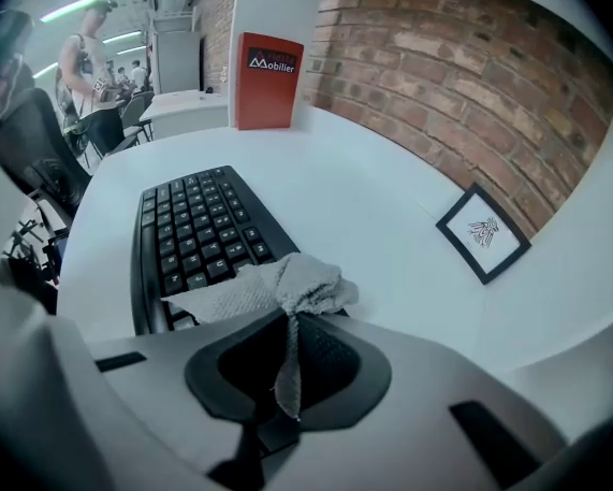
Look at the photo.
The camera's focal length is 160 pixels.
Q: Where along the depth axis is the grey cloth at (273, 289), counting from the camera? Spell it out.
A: Eleven centimetres
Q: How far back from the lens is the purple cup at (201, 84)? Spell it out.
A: Not in the image
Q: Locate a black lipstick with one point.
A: Not found
